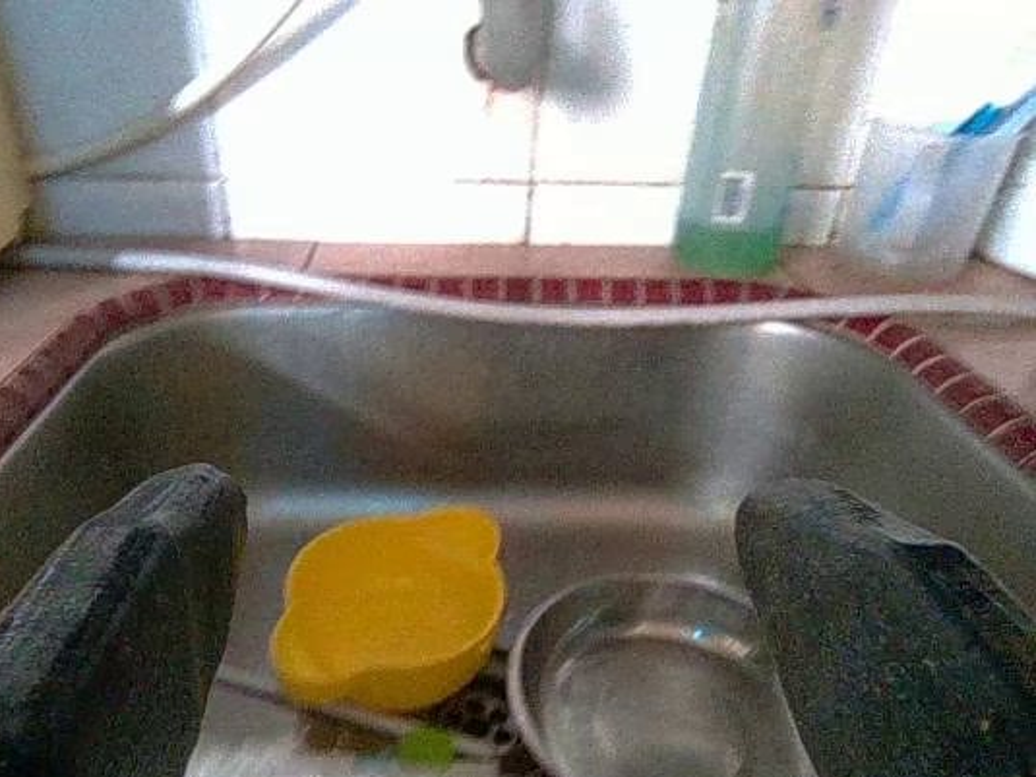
Would the yellow bowl go between two walls 19 cm apart? Yes or no?
Yes.
How far is the sink from me, looking through this camera? Give it in centimeters.
Around 43.9 cm.
need distance the yellow bowl to the sink
Give it in centimeters.
Around 12.3 cm.
